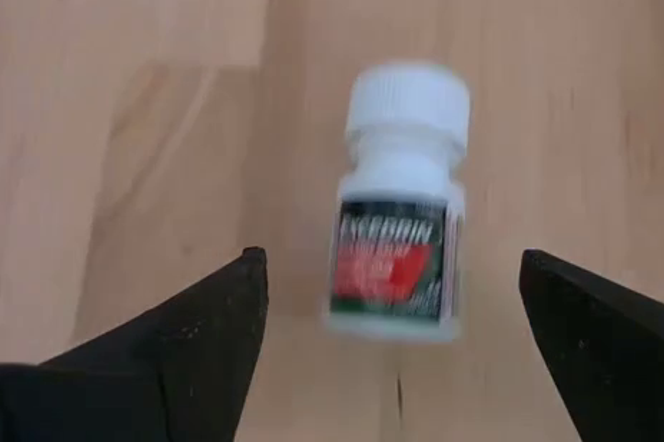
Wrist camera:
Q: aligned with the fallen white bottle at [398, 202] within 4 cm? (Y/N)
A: Y
